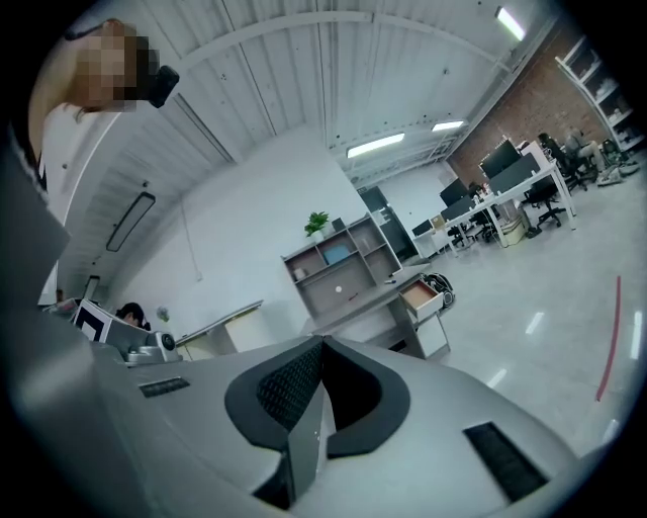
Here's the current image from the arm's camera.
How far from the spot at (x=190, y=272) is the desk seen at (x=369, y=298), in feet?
~6.3 feet
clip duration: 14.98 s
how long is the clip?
14.98 s
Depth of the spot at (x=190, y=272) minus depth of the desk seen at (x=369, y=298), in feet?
~1.6 feet
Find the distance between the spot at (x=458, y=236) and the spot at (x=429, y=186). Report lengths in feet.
~6.2 feet
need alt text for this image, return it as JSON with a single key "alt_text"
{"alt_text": "Fisheye view from a gripper camera of a bright open workspace with desks, shelving and a white ceiling"}
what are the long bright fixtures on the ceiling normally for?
lighting the room
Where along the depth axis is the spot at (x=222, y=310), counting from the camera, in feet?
~4.5 feet
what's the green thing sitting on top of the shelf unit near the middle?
a potted plant
